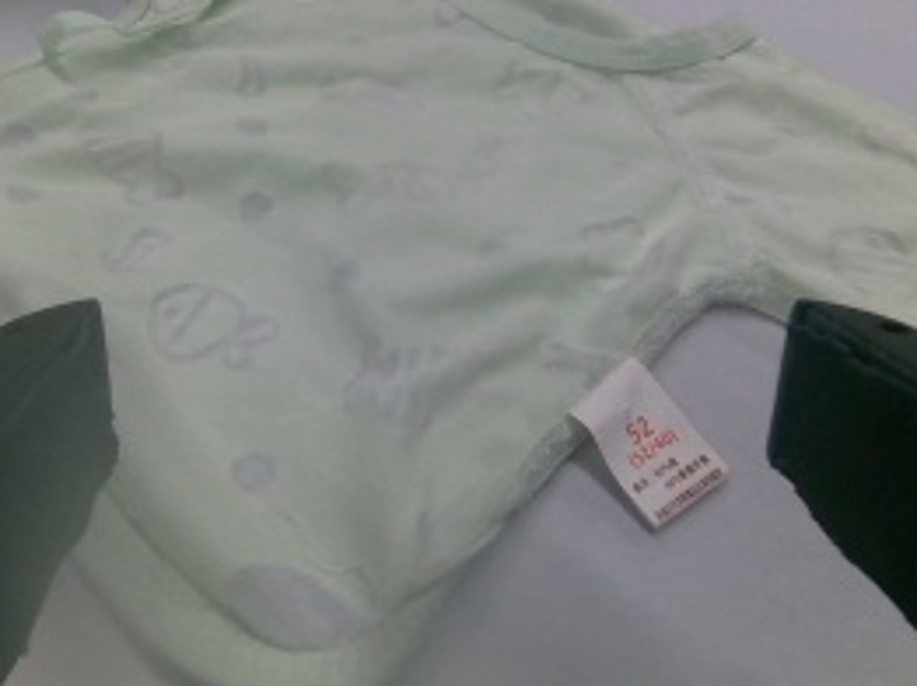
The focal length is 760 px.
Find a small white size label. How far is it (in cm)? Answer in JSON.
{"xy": [652, 463], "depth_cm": 14.3}
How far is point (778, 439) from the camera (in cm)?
9.4
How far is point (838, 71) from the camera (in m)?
0.234
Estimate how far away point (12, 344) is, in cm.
8.3
